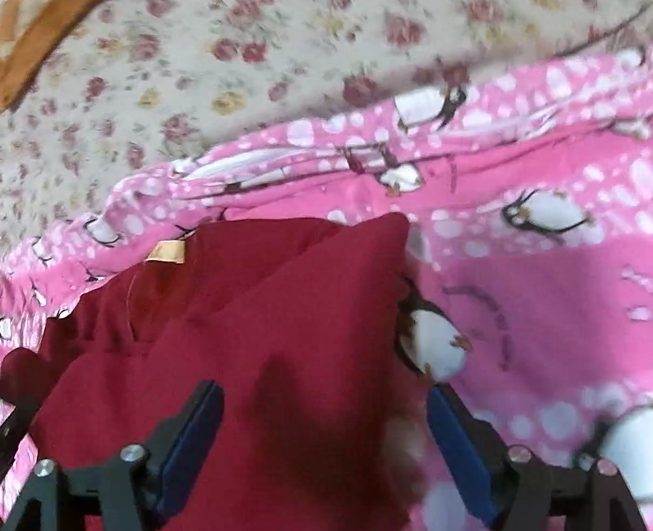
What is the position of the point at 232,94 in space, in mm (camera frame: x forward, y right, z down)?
(227, -72, -135)

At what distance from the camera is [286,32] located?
0.677ft

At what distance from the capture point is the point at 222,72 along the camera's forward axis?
8.96 inches

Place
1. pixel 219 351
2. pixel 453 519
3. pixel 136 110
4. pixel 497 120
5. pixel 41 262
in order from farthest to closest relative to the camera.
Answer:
pixel 41 262
pixel 136 110
pixel 497 120
pixel 219 351
pixel 453 519

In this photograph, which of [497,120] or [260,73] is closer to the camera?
[497,120]

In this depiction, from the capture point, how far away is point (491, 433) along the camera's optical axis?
0.077m

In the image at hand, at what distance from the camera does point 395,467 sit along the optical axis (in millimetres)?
116

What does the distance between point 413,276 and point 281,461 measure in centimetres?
11.2

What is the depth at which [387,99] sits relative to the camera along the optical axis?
0.655 ft

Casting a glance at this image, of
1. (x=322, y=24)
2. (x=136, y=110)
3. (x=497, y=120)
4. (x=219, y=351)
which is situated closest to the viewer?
(x=219, y=351)

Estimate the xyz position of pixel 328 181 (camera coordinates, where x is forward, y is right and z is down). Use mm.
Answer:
(230, 1, -60)

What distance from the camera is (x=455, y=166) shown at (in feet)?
0.666

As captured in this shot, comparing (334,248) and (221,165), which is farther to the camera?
(221,165)

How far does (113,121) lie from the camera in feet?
0.884

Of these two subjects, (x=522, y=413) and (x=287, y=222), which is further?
(x=287, y=222)

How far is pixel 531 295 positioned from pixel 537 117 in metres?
0.123

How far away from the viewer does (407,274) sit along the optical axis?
0.173m

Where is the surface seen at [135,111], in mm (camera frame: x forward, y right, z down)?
(261, -184, -156)

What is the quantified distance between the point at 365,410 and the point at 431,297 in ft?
0.221

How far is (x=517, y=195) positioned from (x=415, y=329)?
0.109m

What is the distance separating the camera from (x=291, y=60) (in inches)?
8.27

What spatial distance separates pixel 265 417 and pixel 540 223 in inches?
6.75

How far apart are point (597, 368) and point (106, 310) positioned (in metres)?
0.379
